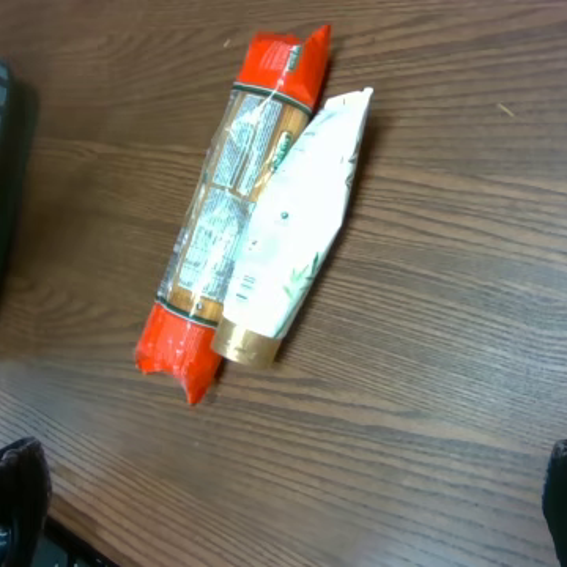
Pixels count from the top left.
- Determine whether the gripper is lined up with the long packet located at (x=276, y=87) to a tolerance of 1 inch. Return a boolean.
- false
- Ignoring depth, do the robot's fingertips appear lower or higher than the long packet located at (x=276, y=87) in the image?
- lower
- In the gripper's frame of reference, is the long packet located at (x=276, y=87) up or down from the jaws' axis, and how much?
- up: 44 millimeters
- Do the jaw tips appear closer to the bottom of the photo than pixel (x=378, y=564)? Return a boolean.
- false
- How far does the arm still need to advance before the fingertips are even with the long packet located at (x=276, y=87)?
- 340 millimeters
